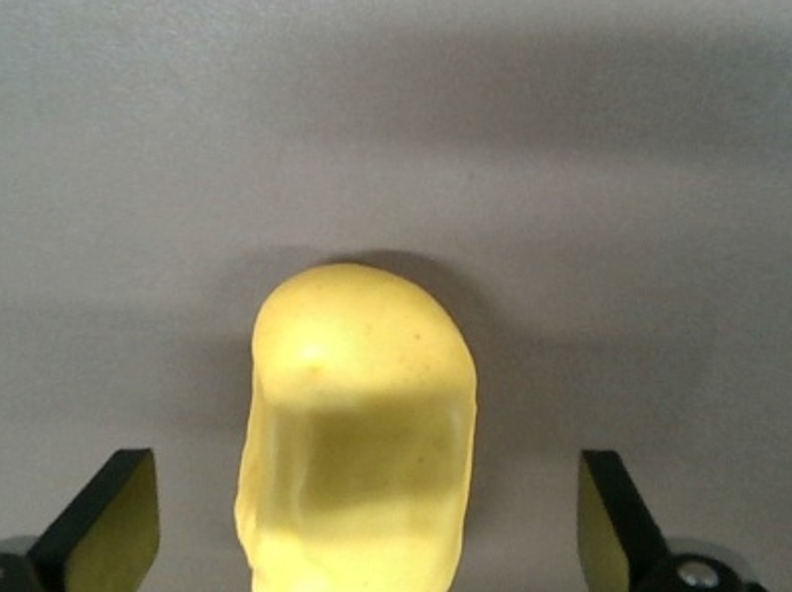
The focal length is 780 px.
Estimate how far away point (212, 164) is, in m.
0.180
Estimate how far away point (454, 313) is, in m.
0.188
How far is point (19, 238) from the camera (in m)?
0.185
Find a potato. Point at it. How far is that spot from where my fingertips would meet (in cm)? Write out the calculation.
Where the fingertips would meet: at (368, 506), depth ≈ 16.4 cm
Potato: at (357, 456), depth ≈ 15.9 cm
Ahead = object depth - fingertip depth = 15.9 - 16.4 = -0.5 cm
Right of the fingertips ≈ -0.2 cm
Down from the fingertips ≈ -1.2 cm
Total distance = sqrt(ahead^2 + right^2 + down^2) = sqrt((-0.5)^2 + (-0.2)^2 + (-1.2)^2) = 1.3 cm
